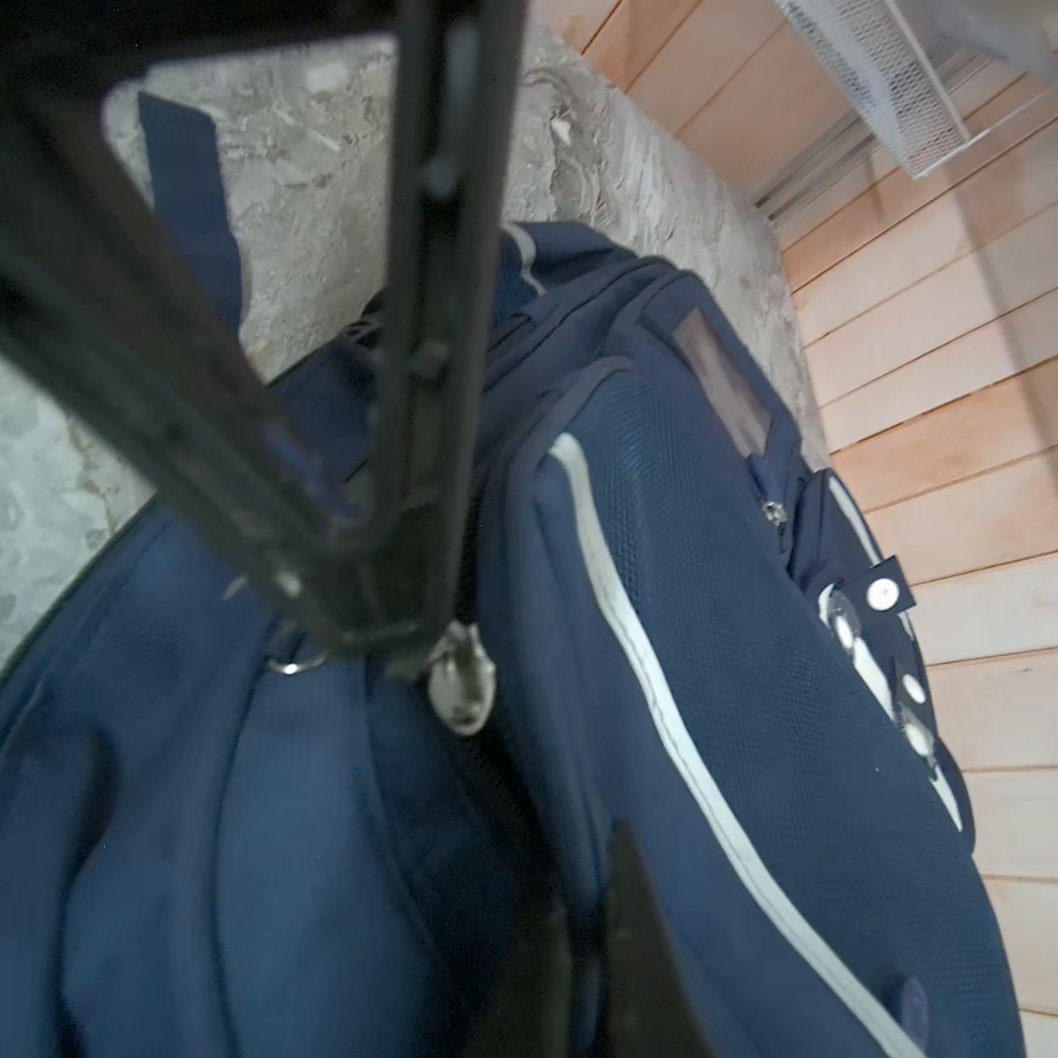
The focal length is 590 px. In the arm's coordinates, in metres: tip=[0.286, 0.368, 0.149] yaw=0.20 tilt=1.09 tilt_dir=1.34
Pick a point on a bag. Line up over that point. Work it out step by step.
Bag: pixel (682, 563)
Where the gripper would land: (299, 847)
Gap right in the image ≈ 0.037 m
Gap up in the image ≈ 0.058 m
Image right, in the arm's axes = (cos(yaw), sin(yaw)) = (cos(0.20), sin(0.20)) = (0.980, 0.199)
Image up, in the arm's axes = (-sin(yaw), cos(yaw)) = (-0.199, 0.980)
Move = gap right * image right + gap up * image up = 0.037 * (0.980, 0.199) + 0.058 * (-0.199, 0.980) = (0.025, 0.064) m
Goal = tip + move = (0.286, 0.368) + (0.025, 0.064) = (0.311, 0.432) m
Length of the move = sqrt(0.025^2 + 0.064^2) = 0.069 m
Lined up already (within 0.02 m)? 0.069 >= 0.02, so no
